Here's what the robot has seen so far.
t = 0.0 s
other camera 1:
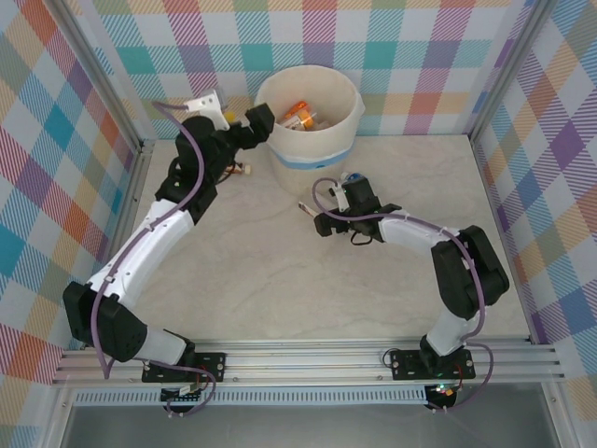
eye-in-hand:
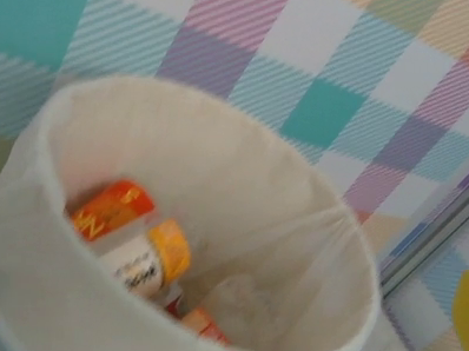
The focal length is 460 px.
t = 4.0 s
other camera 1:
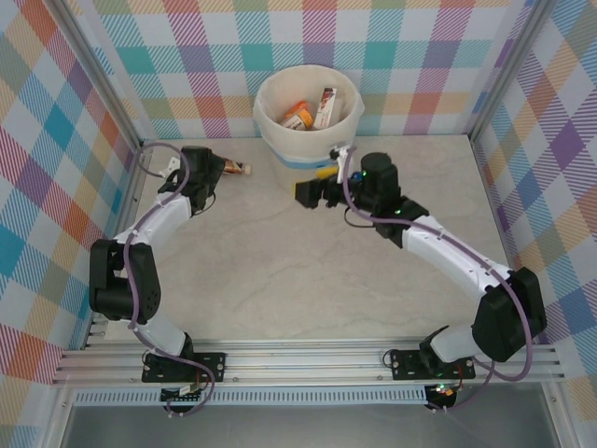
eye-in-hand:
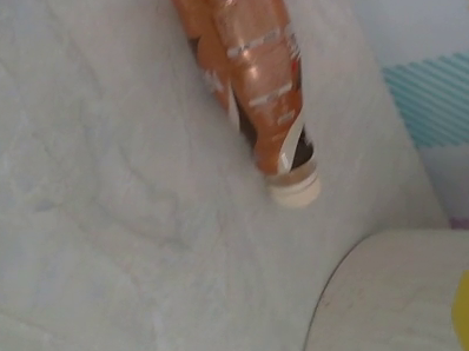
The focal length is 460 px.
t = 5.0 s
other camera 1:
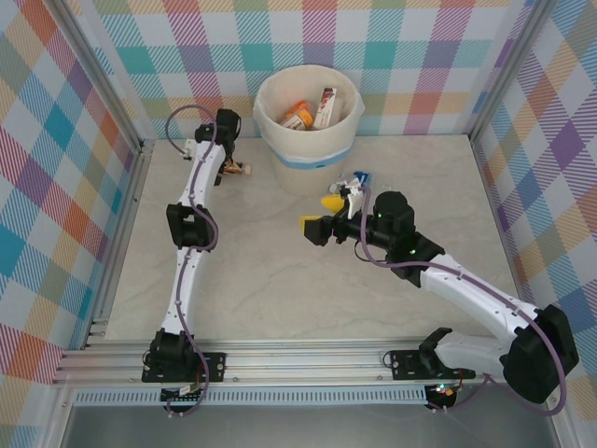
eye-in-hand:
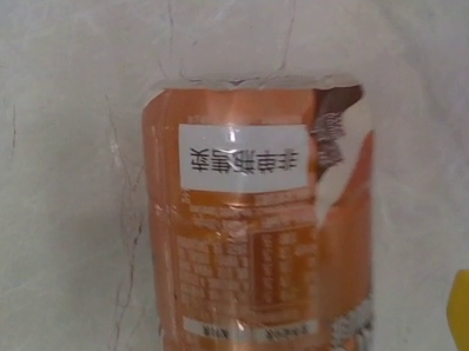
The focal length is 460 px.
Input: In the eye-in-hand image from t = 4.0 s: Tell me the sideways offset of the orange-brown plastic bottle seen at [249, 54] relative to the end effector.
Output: right: 1.5 centimeters
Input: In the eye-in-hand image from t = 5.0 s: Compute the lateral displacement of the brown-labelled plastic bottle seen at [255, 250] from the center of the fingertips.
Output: right: 0.7 centimeters
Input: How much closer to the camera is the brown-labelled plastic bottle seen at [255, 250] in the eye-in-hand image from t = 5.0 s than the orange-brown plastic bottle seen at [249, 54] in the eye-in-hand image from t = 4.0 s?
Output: 13.9 centimeters
